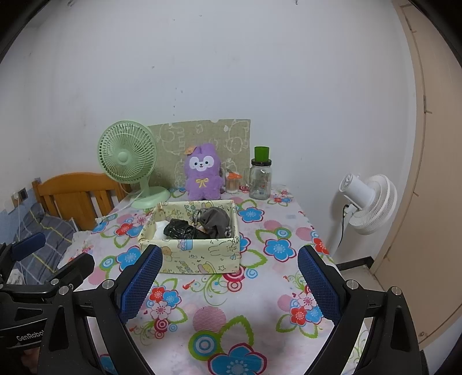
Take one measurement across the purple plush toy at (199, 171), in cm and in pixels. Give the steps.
Real size ≈ 12.8 cm
Edge pixels: (184, 172), (219, 171)
Size in pixels = √((219 - 184)² + (172 - 171)²) = 35 px
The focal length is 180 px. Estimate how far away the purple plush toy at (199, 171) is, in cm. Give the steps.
Depth = focal length · real size / size in pixels = 180 · 12.8 / 35 = 65.8 cm
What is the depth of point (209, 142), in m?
0.688
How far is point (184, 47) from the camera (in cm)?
49.9
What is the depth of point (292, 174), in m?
0.748
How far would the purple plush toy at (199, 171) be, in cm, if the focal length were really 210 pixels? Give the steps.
Depth = focal length · real size / size in pixels = 210 · 12.8 / 35 = 76.8 cm
